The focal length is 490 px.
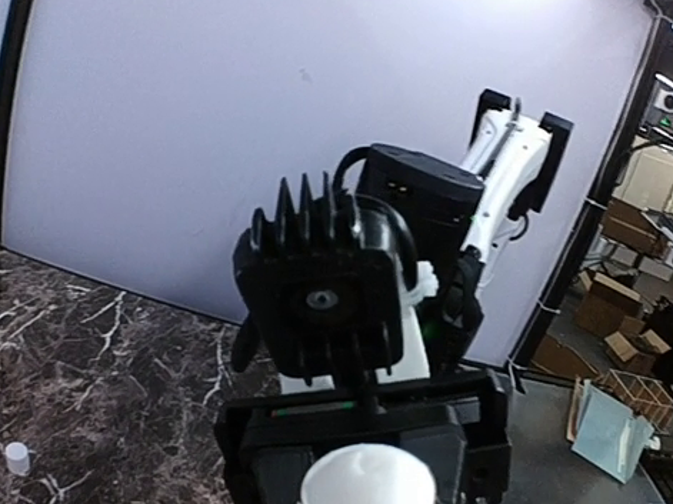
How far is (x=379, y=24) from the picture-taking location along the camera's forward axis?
661 mm

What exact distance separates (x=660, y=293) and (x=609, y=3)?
146.83 inches

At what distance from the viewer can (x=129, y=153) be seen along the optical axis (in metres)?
0.733

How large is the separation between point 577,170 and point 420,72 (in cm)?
30.5

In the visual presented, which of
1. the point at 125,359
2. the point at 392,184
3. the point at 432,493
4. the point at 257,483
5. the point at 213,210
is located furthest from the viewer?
the point at 213,210

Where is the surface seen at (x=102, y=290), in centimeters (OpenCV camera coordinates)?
(-37.2, 6.0, 71.7)

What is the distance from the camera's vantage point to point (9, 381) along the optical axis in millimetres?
474

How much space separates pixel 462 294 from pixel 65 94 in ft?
2.376

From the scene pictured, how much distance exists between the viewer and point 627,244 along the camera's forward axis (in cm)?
78.1

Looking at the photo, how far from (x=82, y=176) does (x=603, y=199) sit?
876mm

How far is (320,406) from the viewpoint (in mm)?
165

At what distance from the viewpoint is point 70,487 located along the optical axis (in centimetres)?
39.0

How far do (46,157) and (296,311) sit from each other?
80.3 centimetres

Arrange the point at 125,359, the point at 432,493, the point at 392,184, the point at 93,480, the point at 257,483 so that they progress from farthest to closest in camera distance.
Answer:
the point at 125,359
the point at 93,480
the point at 392,184
the point at 257,483
the point at 432,493

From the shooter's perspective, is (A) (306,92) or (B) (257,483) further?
(A) (306,92)

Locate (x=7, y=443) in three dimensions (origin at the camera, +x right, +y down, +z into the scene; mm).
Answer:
(-340, 193, 400)

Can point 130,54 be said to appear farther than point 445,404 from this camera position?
Yes

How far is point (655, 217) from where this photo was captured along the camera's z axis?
665mm

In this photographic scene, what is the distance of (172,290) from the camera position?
2.680 ft

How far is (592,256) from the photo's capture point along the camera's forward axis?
2.491 ft

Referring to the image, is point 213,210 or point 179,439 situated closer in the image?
point 179,439

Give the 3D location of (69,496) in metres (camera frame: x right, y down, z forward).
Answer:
(-0.257, 0.229, 0.379)

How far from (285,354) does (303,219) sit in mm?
46
